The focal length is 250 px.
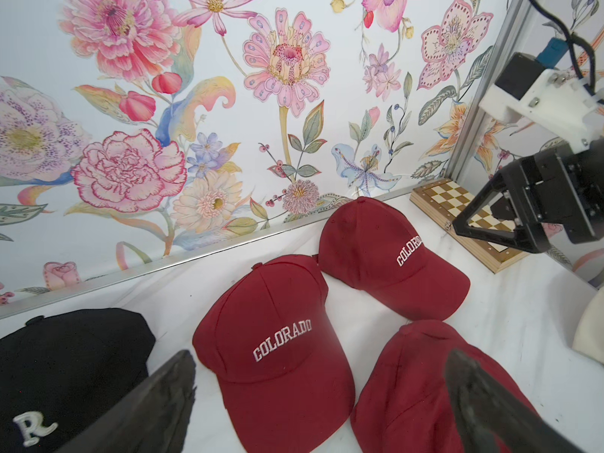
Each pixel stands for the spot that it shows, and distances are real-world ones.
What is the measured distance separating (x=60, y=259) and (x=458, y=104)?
34.06 inches

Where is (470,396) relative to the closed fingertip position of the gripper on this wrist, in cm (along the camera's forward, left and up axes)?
(-1.9, -4.6, -0.2)

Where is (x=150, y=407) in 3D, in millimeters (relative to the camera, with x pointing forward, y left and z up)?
(77, 43, -48)

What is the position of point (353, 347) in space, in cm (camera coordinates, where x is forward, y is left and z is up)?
(37.4, -7.8, -16.7)

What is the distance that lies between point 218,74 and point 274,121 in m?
0.110

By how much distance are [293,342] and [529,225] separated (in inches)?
10.43

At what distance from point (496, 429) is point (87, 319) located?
1.331ft

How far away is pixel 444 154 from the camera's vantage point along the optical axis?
0.680 m

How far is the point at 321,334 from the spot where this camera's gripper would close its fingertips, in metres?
0.278

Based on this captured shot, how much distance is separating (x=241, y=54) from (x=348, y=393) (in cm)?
46.9

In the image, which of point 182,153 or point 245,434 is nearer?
point 245,434

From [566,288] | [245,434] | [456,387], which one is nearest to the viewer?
[456,387]

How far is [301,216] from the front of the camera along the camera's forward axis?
60.5cm

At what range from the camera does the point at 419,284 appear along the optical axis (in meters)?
0.408

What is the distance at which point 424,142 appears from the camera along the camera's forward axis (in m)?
0.628

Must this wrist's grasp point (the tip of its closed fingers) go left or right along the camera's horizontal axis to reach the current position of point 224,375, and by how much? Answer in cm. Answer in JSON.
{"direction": "left", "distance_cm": 10.5}

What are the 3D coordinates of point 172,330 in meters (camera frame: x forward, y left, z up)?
(0.402, 0.192, -0.146)

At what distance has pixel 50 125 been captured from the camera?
356 mm

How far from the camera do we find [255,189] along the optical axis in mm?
522

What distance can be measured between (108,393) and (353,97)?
1.825 feet

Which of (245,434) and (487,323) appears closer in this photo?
(245,434)

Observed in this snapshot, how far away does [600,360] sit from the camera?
1.096ft

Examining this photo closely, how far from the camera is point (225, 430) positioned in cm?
31.4

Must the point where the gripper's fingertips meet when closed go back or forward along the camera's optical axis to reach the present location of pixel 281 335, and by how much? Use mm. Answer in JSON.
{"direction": "forward", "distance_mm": 216}

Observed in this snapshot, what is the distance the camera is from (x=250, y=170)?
49.5 cm

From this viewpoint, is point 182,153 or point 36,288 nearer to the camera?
point 182,153

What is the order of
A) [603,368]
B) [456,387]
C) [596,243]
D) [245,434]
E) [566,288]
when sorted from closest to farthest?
[456,387] → [245,434] → [603,368] → [566,288] → [596,243]
